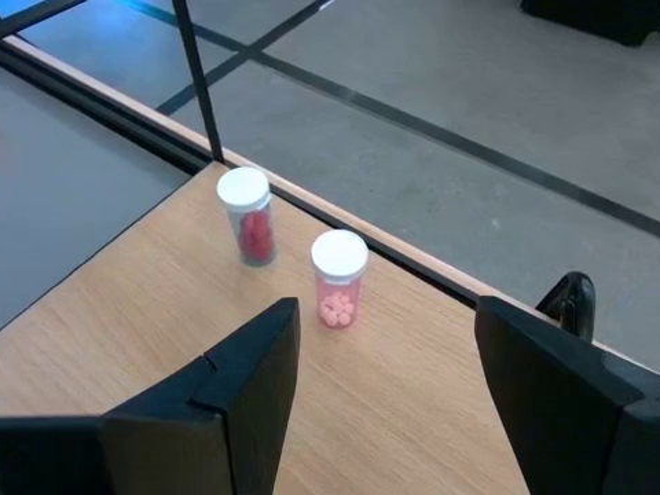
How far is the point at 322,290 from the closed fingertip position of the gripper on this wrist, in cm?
11.8

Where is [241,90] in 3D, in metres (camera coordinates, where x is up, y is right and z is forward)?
(0.634, -0.355, 1.822)

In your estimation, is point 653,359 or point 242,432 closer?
point 242,432

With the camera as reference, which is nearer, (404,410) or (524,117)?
(404,410)

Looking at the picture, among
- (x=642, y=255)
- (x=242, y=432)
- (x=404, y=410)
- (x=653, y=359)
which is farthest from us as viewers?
(x=642, y=255)

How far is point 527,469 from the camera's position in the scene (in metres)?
0.084

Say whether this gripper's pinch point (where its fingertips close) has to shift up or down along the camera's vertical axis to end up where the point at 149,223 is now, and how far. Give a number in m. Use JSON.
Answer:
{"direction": "up", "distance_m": 0.034}

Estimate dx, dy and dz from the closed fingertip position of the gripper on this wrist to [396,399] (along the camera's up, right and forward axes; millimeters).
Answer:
(-59, 17, 119)

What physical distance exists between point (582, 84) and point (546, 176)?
24.60 inches

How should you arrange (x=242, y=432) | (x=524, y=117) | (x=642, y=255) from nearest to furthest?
(x=242, y=432) < (x=642, y=255) < (x=524, y=117)

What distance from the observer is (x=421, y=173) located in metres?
1.547

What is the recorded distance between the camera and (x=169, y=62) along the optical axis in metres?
1.943

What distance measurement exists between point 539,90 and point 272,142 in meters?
1.137

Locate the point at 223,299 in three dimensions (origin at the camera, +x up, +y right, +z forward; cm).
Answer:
(-3.0, -6.1, 26.2)

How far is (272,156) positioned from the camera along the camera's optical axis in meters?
1.606

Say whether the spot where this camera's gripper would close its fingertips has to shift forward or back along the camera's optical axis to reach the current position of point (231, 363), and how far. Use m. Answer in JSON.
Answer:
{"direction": "back", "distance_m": 0.036}

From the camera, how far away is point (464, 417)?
0.725ft

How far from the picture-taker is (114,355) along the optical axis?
0.244m

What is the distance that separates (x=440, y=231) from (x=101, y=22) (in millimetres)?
1885

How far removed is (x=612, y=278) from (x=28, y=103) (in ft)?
4.751

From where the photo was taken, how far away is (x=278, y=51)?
198.1 centimetres

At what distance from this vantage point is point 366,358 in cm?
24.0

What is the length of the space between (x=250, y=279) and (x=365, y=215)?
1.196 metres

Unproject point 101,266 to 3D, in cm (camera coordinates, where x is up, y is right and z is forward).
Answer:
(-1.1, -13.8, 27.7)

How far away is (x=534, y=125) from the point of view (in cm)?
169.1

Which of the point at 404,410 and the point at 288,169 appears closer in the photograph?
the point at 404,410

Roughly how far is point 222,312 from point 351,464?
0.351 ft
